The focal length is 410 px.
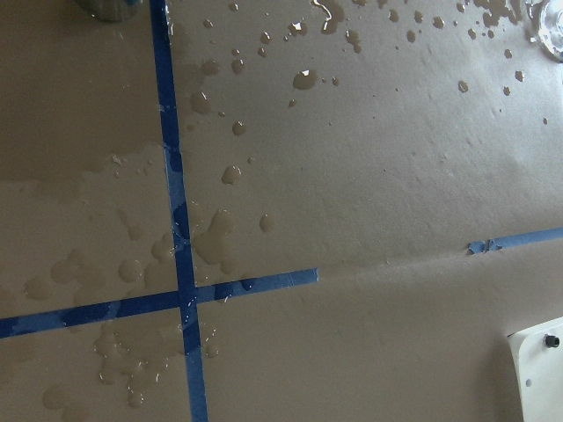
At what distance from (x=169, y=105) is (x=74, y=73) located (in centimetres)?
5.6

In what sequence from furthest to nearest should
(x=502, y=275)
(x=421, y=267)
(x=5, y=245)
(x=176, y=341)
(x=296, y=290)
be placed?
(x=502, y=275) → (x=421, y=267) → (x=296, y=290) → (x=176, y=341) → (x=5, y=245)

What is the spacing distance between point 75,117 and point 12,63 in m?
0.043

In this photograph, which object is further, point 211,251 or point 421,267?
point 421,267

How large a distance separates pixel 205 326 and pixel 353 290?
4.37 inches

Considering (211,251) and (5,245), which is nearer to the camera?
(5,245)

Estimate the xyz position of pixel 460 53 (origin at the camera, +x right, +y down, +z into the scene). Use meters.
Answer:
(0.157, -0.141, 0.359)

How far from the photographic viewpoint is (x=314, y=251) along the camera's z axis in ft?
0.961

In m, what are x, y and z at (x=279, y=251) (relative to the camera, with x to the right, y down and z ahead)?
(-0.002, 0.027, 0.283)

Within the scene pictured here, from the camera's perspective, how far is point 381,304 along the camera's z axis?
311 mm

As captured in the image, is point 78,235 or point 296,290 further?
point 296,290

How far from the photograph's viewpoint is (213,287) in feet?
0.865

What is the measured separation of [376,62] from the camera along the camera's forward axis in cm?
32.4

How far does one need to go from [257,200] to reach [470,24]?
0.857 ft

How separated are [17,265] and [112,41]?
14.2 centimetres

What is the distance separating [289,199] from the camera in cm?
28.8

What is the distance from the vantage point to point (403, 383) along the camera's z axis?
31.5 cm

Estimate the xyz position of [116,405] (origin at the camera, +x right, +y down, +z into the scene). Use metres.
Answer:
(-0.096, 0.112, 0.238)

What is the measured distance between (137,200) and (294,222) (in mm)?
105

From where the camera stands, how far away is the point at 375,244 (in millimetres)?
313

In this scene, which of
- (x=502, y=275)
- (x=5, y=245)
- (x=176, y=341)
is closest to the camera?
(x=5, y=245)

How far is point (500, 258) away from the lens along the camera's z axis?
1.188 feet

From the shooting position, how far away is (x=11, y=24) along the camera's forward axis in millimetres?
229
